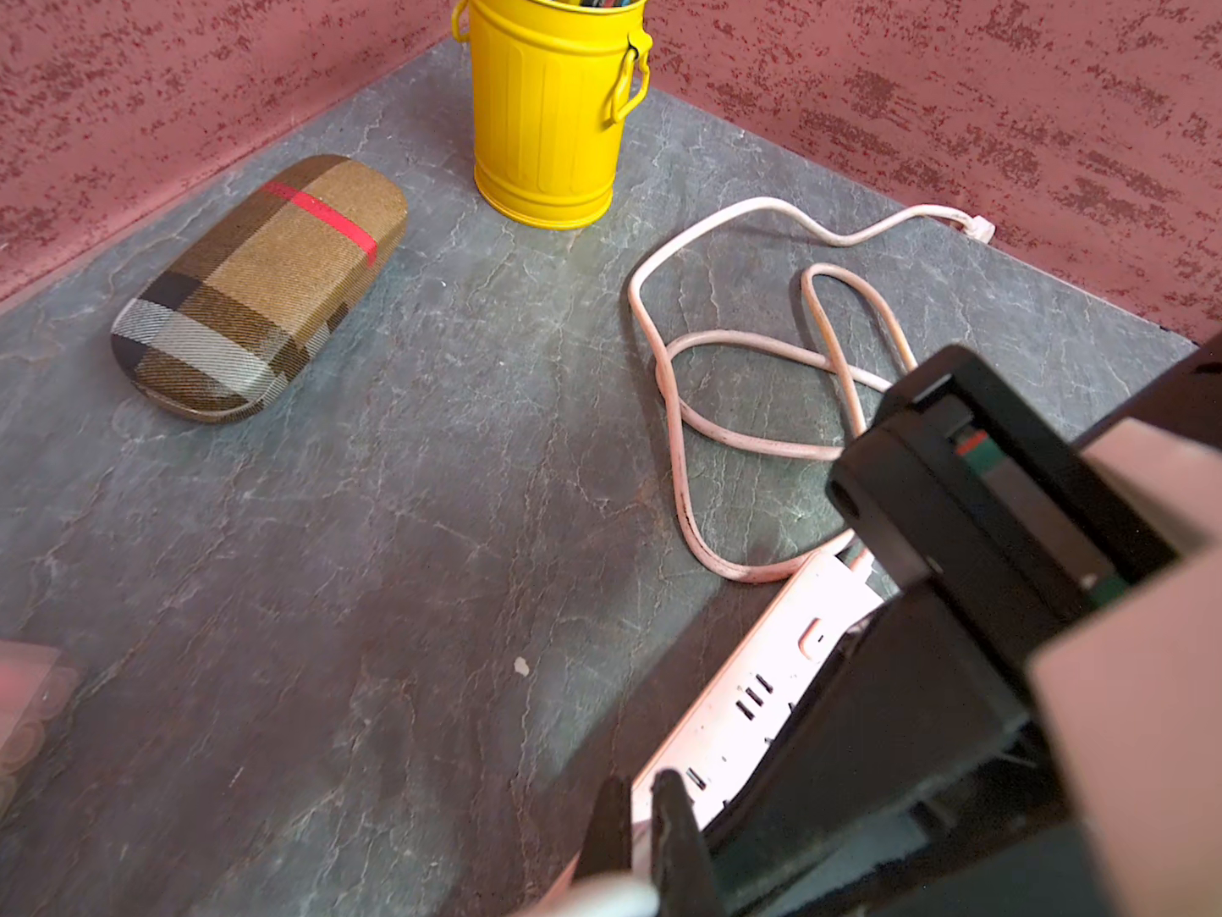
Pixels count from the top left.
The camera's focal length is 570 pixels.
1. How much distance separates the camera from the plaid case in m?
0.243
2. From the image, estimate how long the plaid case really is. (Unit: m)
0.154
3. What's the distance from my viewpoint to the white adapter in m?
0.201
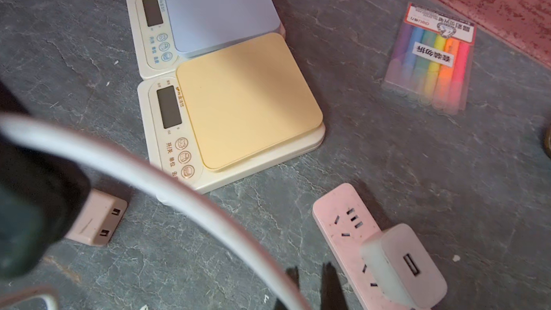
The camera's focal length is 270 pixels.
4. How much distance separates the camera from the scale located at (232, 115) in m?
0.265
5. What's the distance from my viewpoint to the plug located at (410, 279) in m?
0.167
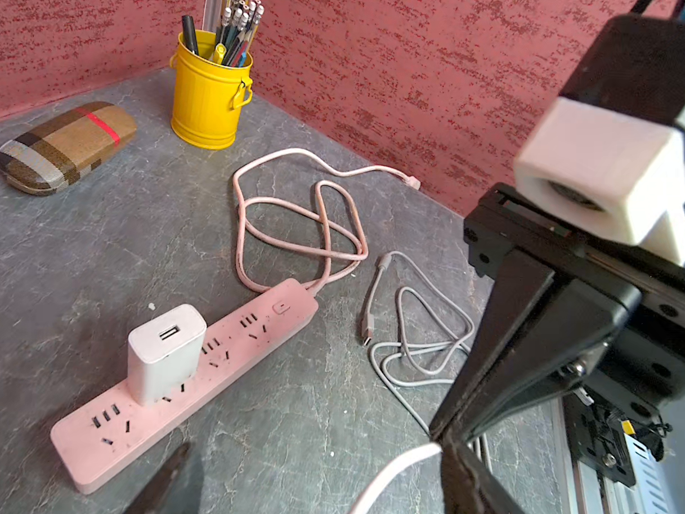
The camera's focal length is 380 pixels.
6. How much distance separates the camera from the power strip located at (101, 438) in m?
0.246
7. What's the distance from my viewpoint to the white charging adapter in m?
0.244
